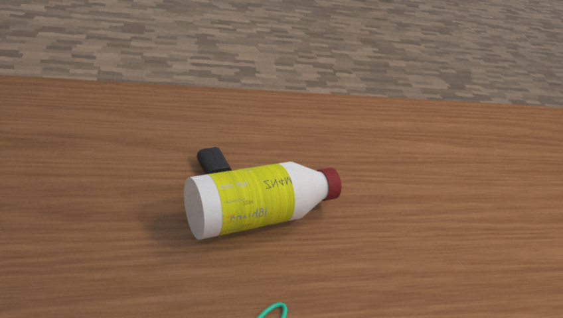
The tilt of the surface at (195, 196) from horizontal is 90°.
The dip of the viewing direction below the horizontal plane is 38°.
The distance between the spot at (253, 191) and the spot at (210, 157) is 3.6 inches.
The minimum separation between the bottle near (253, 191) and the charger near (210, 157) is 0.6 inches.
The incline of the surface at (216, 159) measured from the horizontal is 0°.
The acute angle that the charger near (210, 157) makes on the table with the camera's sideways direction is 64°.
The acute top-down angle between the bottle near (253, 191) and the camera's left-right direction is 26°.
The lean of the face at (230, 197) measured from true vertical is 55°.
